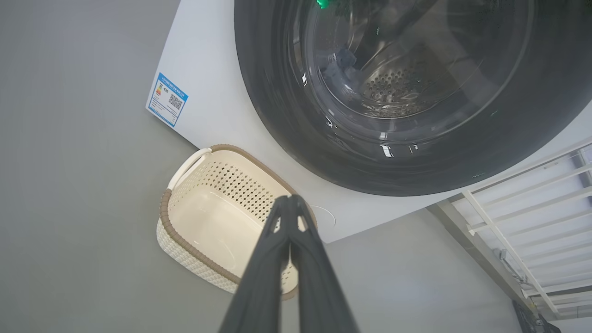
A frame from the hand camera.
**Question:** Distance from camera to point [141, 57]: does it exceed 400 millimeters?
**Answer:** yep

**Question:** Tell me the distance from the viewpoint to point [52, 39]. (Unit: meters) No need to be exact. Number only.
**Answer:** 0.43

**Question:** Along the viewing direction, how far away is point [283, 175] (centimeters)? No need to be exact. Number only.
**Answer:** 50

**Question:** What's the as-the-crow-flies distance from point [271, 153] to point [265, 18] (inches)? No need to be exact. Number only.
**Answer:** 10

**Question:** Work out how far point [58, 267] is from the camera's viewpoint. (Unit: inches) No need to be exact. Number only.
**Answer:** 12

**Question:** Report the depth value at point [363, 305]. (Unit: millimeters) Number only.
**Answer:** 622

